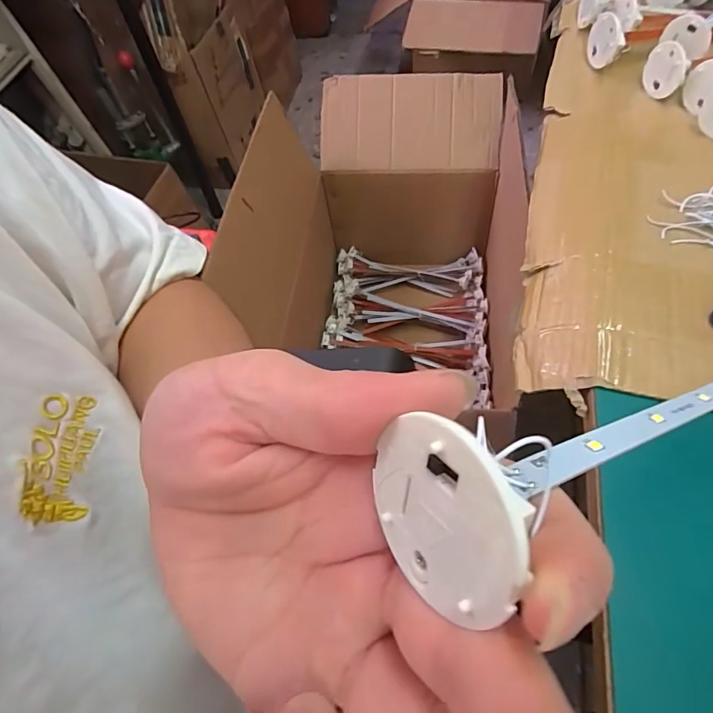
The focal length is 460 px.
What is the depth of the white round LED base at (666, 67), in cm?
37.1
